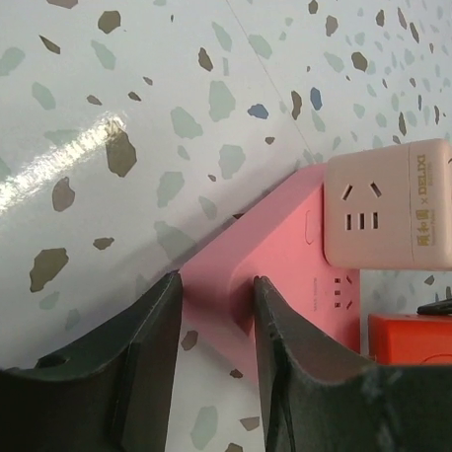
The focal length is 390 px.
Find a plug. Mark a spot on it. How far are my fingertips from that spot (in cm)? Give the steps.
Where the fingertips would meet: at (215, 282), depth ≈ 14.8 cm
Plug: at (399, 200), depth ≈ 16.9 cm
Forward = object depth − fingertip depth = 16.9 − 14.8 = 2.1 cm
Right of the fingertips ≈ 8.0 cm
Down from the fingertips ≈ -3.2 cm
Straight-line distance = √(forward² + right² + down²) = √(2.1² + 8.0² + (-3.2)²) = 8.9 cm
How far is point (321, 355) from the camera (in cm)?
7.3
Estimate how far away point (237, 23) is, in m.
0.22
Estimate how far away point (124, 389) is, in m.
0.06
